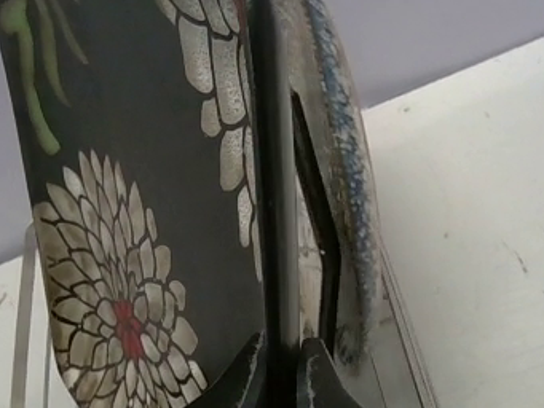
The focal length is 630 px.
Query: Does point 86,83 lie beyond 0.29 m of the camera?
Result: No.
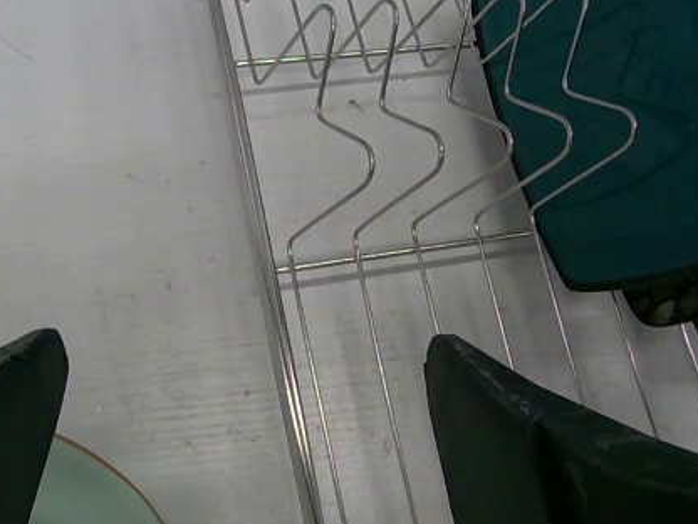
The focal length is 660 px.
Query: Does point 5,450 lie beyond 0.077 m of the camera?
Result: Yes.
